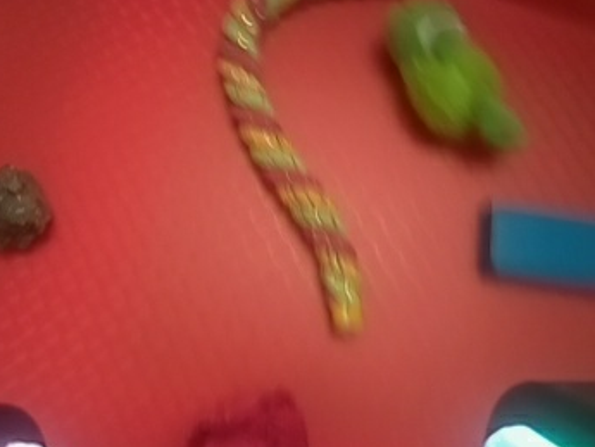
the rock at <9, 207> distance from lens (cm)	22.9
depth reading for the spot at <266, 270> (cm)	24.9
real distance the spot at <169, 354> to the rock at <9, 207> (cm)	9.2
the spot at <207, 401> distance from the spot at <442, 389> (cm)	9.9
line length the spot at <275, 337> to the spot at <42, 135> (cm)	14.1
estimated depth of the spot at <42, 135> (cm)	25.5
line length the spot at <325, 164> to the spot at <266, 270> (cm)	5.4
